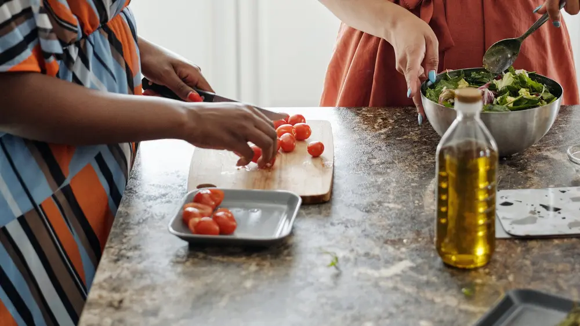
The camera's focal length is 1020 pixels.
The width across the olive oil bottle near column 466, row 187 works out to 0.08 metres.
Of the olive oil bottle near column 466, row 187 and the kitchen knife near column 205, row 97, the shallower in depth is the olive oil bottle.
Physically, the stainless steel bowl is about 0.22 metres in length.
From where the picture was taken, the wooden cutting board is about 1.79 metres away.
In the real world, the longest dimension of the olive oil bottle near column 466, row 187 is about 0.25 metres.
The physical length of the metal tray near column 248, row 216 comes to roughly 0.21 metres.
